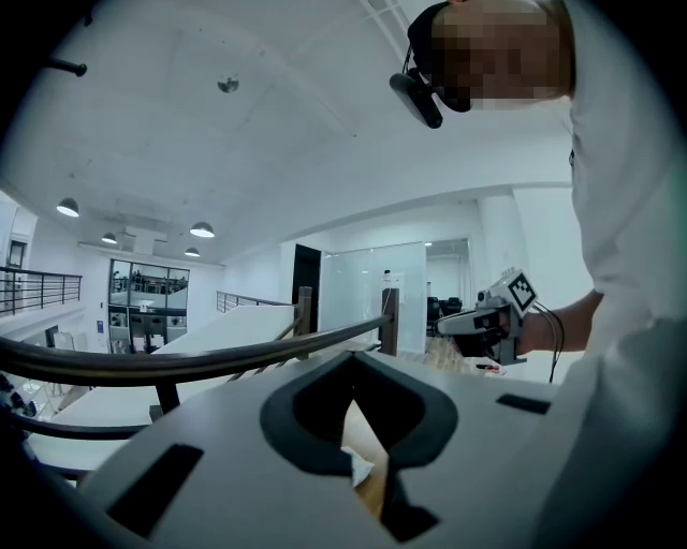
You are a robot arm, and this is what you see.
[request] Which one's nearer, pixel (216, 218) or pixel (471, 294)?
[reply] pixel (471, 294)
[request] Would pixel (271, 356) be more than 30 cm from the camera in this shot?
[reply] yes
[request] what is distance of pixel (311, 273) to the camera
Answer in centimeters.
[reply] 425
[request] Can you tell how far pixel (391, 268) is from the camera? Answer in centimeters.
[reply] 360
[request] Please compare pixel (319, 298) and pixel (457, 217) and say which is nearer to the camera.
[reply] pixel (457, 217)
